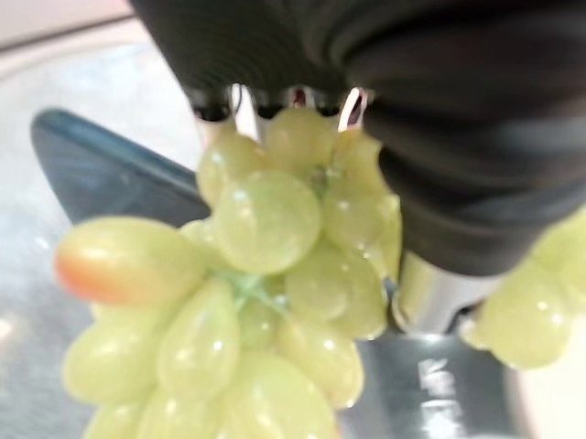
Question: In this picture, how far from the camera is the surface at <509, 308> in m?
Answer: 0.086 meters

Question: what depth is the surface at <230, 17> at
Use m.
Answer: 0.060 meters

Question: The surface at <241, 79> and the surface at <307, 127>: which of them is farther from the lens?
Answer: The surface at <307, 127>

